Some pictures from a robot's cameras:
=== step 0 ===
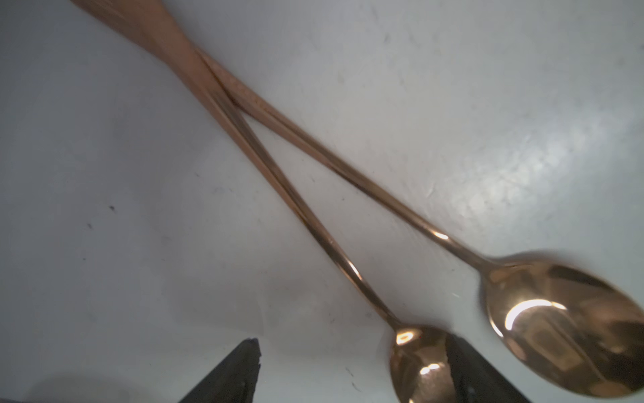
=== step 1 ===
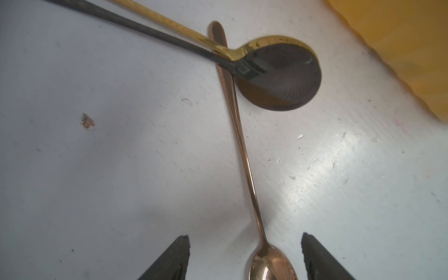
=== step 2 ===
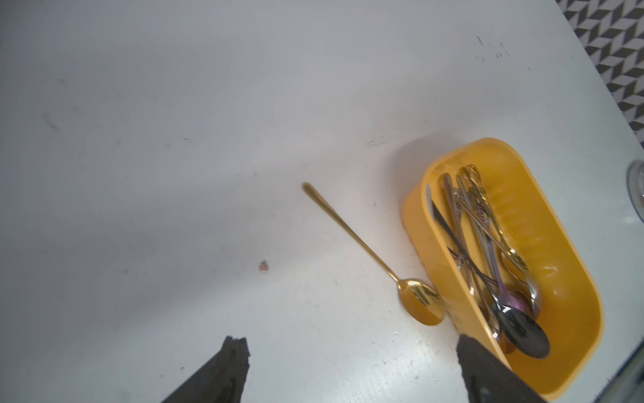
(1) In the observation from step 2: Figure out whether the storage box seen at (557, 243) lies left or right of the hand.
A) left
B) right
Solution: B
